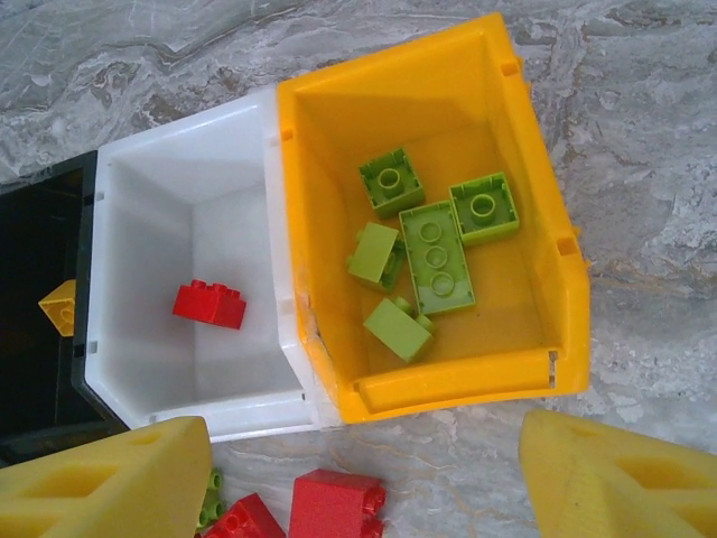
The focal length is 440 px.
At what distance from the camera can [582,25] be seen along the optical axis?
279mm

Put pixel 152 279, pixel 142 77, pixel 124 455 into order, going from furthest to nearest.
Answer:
pixel 142 77
pixel 152 279
pixel 124 455

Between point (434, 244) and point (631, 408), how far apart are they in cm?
13.1

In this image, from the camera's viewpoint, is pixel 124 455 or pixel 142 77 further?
pixel 142 77

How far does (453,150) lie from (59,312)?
298 millimetres

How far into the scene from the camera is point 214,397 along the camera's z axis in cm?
28.4

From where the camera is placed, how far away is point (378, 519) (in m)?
0.23

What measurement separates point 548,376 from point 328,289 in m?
0.11

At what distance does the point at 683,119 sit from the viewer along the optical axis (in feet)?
0.81

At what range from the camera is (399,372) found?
0.693 feet

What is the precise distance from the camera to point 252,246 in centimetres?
30.5

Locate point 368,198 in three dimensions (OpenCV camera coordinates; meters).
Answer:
(0.005, -0.046, 0.285)

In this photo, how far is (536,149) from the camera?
0.613 ft

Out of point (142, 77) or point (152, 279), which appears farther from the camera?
point (142, 77)

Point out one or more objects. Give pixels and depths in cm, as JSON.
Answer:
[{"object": "orange-yellow plastic bin", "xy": [538, 224], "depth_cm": 19.1}]

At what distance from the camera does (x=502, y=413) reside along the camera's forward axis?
235mm

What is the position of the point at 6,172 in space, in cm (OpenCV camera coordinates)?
(-33.5, -9.2, 40.9)

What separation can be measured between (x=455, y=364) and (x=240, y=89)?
27.7cm
